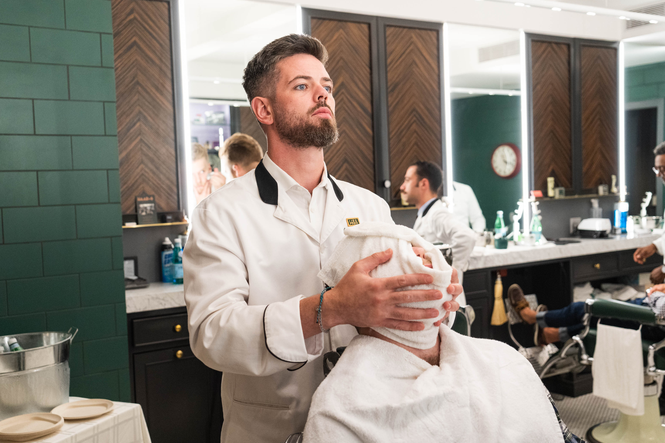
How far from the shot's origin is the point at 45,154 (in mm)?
2383

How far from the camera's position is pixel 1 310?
7.58 feet

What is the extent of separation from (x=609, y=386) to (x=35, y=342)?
8.93ft

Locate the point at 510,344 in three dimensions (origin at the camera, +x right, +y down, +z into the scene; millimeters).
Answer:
(1396, 969, 4527)

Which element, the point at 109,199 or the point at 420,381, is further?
the point at 109,199

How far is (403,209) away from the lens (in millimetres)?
4108

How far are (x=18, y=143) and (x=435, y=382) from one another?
1993 mm

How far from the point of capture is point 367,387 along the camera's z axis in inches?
46.1

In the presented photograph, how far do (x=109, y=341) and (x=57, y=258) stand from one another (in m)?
0.43

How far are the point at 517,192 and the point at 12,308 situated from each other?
3757mm

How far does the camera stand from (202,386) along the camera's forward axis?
2.95 m

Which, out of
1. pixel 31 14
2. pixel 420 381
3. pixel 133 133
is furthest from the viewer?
pixel 133 133

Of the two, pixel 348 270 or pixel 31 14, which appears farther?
pixel 31 14

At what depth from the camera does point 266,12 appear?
361cm

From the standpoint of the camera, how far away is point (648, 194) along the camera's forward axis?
5.45 metres

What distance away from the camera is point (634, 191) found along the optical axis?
18.8ft

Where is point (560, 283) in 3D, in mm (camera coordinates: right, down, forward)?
(1714, 470, 4331)

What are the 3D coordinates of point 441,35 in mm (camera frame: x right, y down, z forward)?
(807, -1377, 4240)

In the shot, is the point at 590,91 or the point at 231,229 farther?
the point at 590,91

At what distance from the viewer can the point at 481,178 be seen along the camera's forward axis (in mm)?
4579

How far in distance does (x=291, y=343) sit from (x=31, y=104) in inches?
72.0

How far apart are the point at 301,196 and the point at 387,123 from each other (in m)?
2.61

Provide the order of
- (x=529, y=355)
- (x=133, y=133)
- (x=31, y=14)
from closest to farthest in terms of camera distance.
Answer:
(x=31, y=14), (x=133, y=133), (x=529, y=355)
